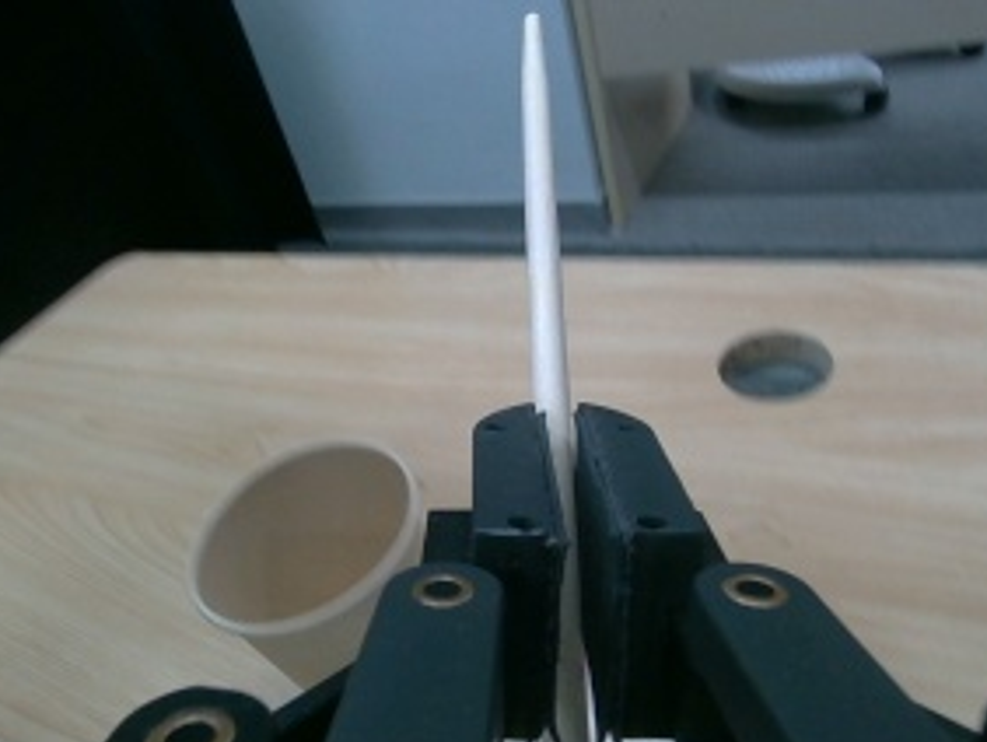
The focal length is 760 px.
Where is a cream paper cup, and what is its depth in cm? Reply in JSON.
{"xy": [309, 537], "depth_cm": 26.8}
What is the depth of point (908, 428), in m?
0.305
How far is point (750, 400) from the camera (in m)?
0.338
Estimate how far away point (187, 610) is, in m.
0.333
